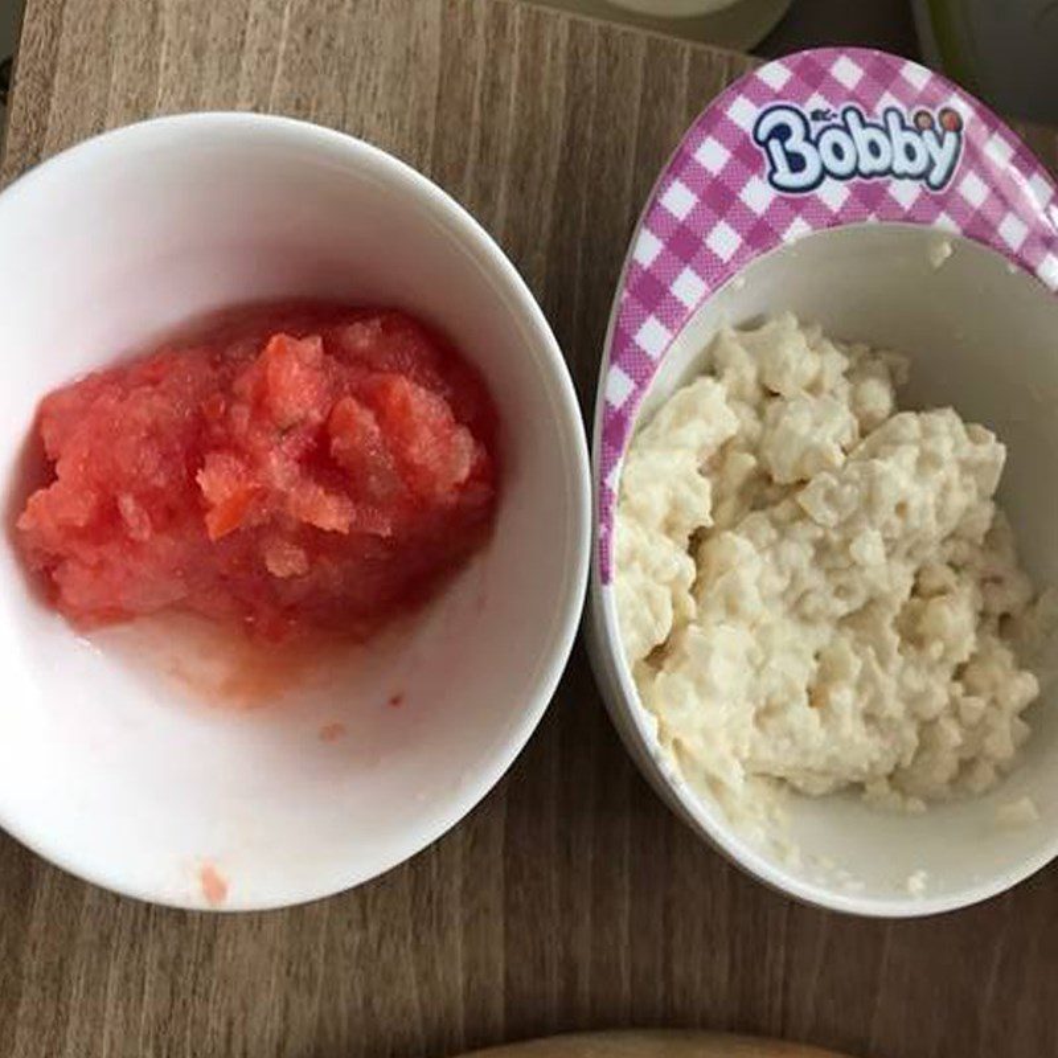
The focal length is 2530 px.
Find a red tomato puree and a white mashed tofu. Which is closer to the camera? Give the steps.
Red tomato puree: at (267, 475), depth ≈ 33.6 cm
White mashed tofu: at (821, 578), depth ≈ 38.1 cm
Comparison: 33.6 < 38.1
Answer: red tomato puree
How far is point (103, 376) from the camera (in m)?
0.35
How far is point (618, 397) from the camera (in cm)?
36.4
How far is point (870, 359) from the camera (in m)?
0.40
